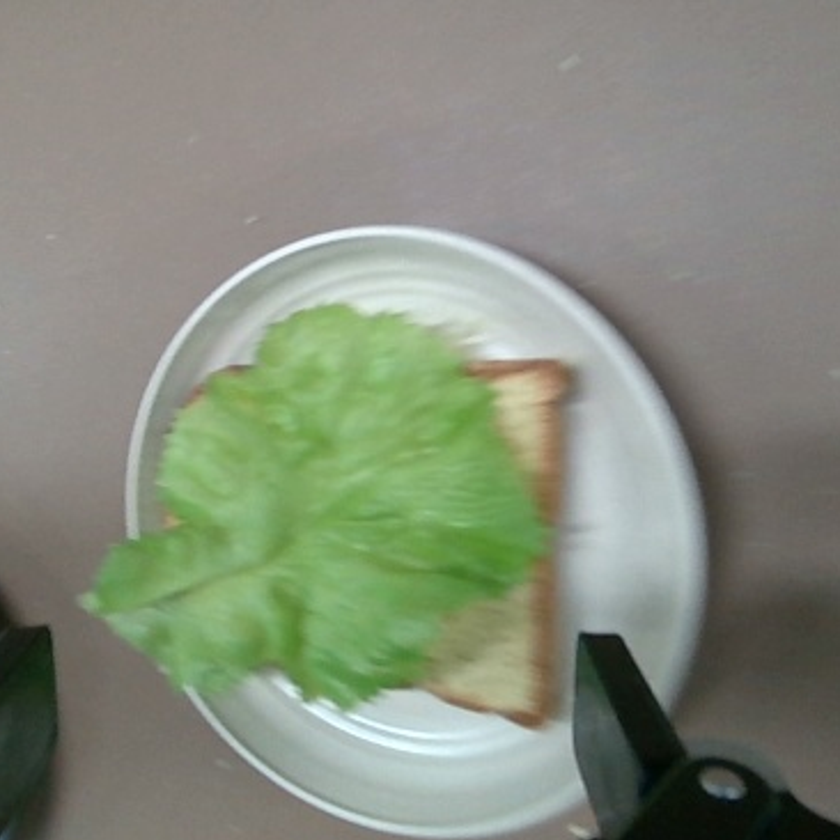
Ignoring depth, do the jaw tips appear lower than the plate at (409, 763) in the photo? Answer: No.
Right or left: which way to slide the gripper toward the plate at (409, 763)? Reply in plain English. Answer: Looks like right.
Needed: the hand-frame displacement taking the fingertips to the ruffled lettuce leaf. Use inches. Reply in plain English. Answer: 0 inches right, 0 inches up and 4 inches forward, relative to the hand.
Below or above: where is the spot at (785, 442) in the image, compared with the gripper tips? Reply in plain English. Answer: The spot at (785, 442) appears above the gripper tips in the image.
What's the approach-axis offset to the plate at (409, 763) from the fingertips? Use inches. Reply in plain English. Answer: 5 inches.
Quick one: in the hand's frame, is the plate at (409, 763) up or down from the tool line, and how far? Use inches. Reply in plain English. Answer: Target offset 4 inches down.
